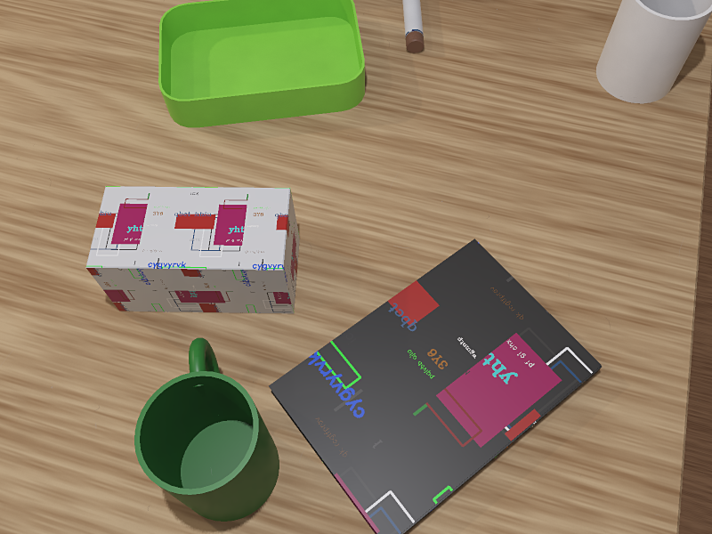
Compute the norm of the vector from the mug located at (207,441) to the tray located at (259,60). 35.6 cm
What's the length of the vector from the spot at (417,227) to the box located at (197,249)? 18.2 cm
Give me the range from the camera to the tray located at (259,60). 64.0 cm
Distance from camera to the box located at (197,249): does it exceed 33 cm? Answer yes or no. Yes
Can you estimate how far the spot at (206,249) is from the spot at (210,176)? 13.5 cm
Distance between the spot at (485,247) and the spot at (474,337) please 8.5 cm
